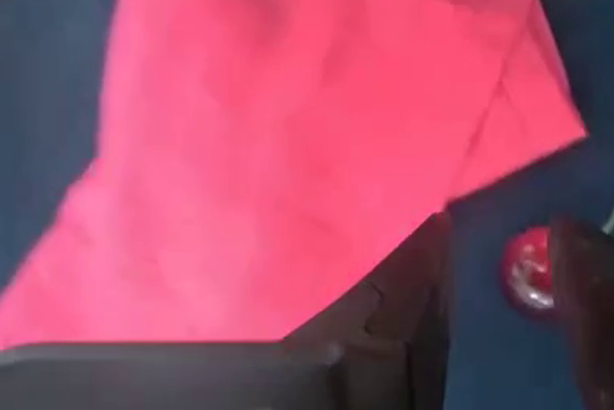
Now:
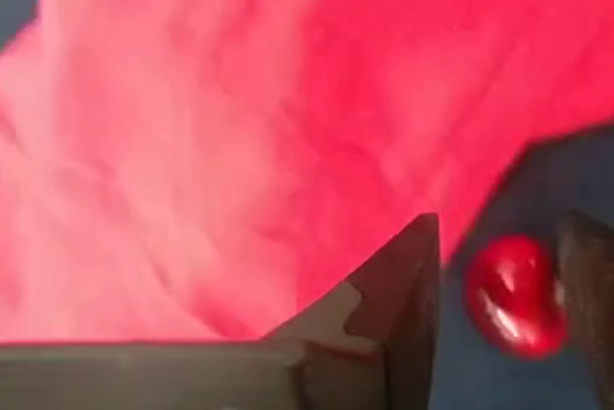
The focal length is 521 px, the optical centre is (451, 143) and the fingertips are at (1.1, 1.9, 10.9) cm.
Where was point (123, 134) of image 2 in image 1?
[162, 233]
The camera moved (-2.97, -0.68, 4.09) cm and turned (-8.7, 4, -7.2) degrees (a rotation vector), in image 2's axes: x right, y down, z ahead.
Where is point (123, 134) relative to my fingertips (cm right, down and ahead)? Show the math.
In image 1: (162, 233)
Lens distortion: small
With the camera's turn undone = (162, 233) rotated by (8.7, -4, 7.2) degrees = (111, 115)
Disparity in y = 115 - 134 = -19 px
Pixels from centre = 115 - 143 = -28 px
Depth = (focal length * move down - pixels from centre * move ahead) / disparity = (521 * (-0.68) - (-28) * 4.09) / (-19) = (-354.28 - (-114.52)) / (-19) = -239.76 / (-19) = 12.6 cm
Right of the camera = (x - centre x) * depth / focal length = (123 - 451) * 12.6 / 521 = -7.9 cm
Down from the camera = (y - centre y) * depth / focal length = (134 - 143) * 12.6 / 521 = -0.2 cm
Offset = (right, down, depth) - fingertips = (-7.9, -0.2, 12.6) - (1.1, 1.9, 10.9) = (-9.0, -2.1, 1.7) cm
If I closed now, would that point be between the fingertips? no
